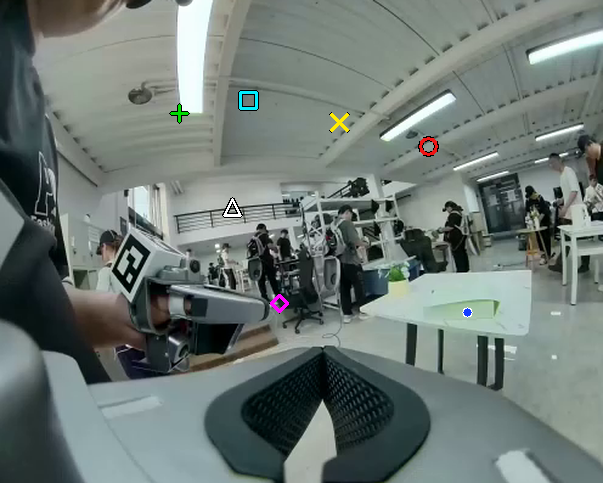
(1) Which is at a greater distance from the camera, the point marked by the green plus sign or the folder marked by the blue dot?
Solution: the point marked by the green plus sign
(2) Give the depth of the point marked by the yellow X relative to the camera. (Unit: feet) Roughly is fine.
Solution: 8 ft
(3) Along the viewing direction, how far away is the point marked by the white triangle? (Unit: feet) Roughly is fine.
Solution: 28 ft
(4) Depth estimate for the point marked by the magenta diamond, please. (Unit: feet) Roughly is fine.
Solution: 9 ft
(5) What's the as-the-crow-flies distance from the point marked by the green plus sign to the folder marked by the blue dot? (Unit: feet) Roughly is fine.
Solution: 10 ft
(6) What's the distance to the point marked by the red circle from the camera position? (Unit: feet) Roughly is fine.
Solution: 11 ft
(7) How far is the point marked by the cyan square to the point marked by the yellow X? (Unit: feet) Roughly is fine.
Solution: 5 ft
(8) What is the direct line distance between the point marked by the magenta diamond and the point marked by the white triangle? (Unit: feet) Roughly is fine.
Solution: 23 ft
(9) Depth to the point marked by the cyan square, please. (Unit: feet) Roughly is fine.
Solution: 6 ft
